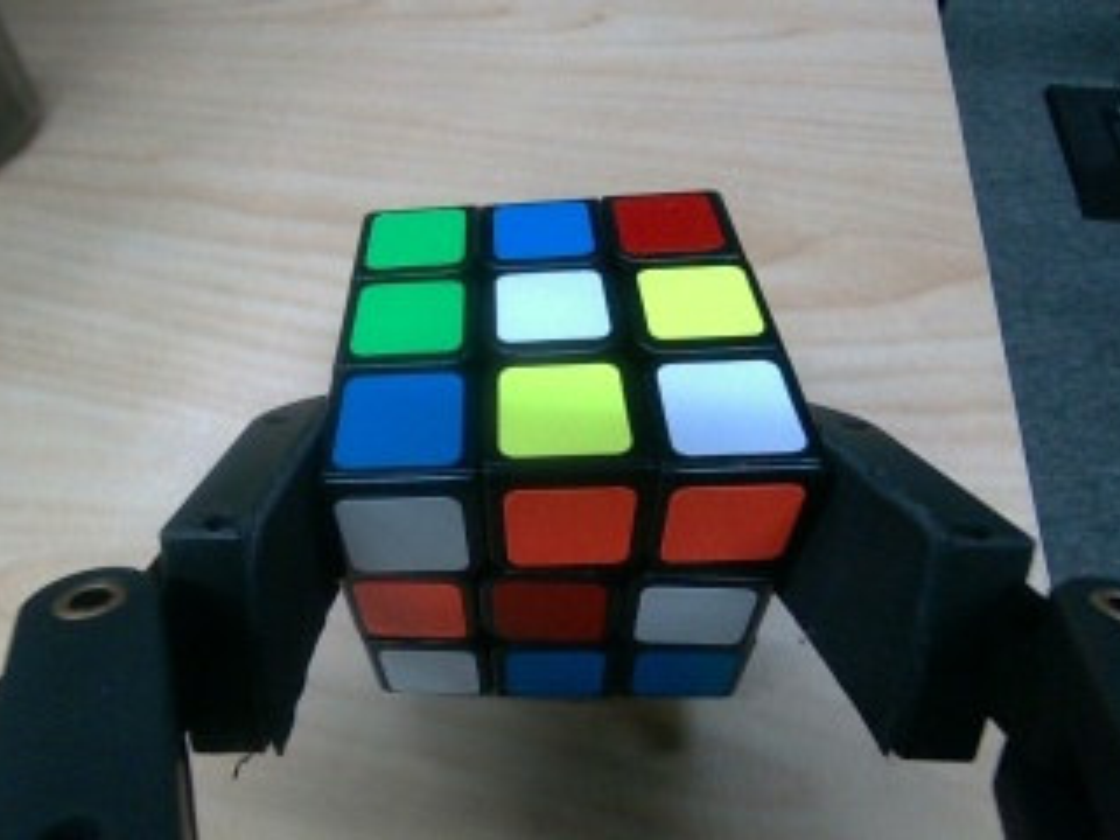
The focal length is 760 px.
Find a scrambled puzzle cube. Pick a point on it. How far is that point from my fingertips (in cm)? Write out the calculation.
Where the fingertips would meet: pixel (538, 463), depth ~ 11.2 cm
Scrambled puzzle cube: pixel (561, 435), depth ~ 8.2 cm
Ahead = object depth - fingertip depth = 8.2 - 11.2 = -3.0 cm
Right of the fingertips ~ 0.0 cm
Down from the fingertips ~ -0.5 cm
Straight-line distance = sqrt(ahead**2 + right**2 + down**2) = sqrt((-3.0)**2 + 0.0**2 + (-0.5)**2) = 3.0 cm
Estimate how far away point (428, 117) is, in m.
0.23
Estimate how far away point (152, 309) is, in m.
0.19
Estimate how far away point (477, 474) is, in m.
0.08
